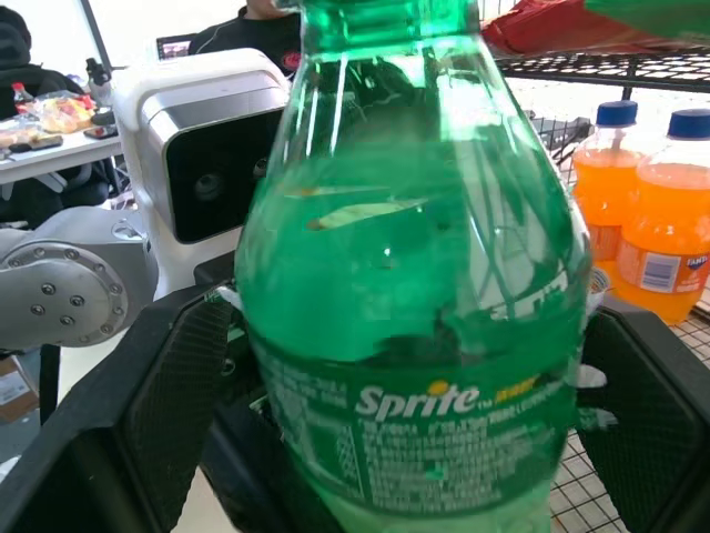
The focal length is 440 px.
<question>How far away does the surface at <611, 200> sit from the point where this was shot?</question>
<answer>approximately 34.7 cm</answer>
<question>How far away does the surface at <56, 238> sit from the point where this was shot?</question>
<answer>approximately 18.7 cm</answer>
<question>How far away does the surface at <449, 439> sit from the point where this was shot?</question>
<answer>approximately 6.5 cm</answer>
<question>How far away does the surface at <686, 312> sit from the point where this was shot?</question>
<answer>approximately 33.0 cm</answer>
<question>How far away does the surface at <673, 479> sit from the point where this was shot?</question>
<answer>approximately 6.1 cm</answer>
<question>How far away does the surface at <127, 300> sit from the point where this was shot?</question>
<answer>approximately 19.6 cm</answer>
